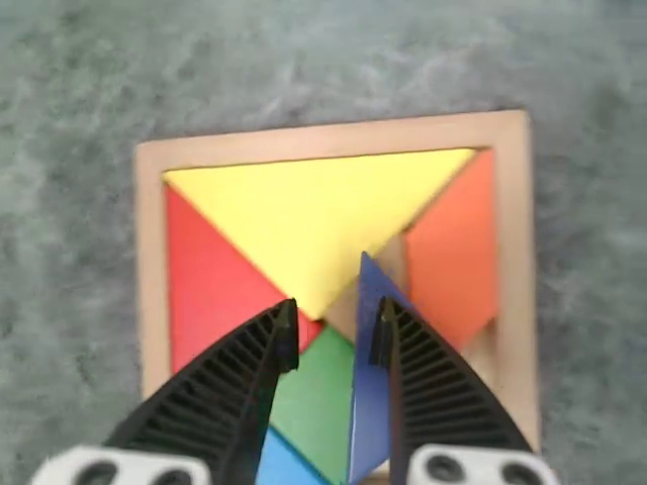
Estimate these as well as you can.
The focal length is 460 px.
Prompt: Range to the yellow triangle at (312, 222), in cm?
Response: 14.1 centimetres

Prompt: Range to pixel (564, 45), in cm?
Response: 13.7 centimetres

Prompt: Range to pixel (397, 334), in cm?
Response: 10.9 centimetres

